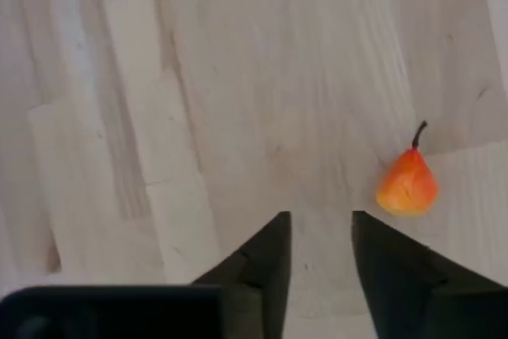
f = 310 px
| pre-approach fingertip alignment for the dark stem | Right: 2.6 inches / up: 0.8 inches |
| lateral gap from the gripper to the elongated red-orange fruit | Right: 2.0 inches |
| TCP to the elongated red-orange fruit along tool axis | 1.9 inches |
